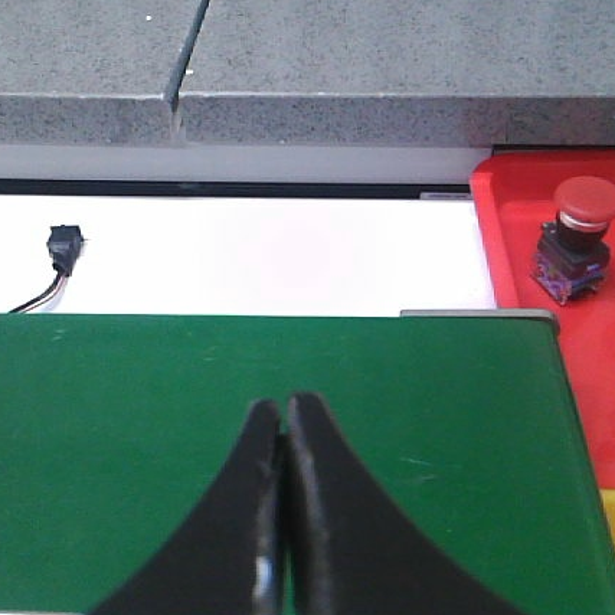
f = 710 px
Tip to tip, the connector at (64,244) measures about 3.3 cm.
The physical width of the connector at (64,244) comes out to 2.3 cm.
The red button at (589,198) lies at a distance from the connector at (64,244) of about 33.5 cm.
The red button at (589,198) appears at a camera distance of 40.3 cm.
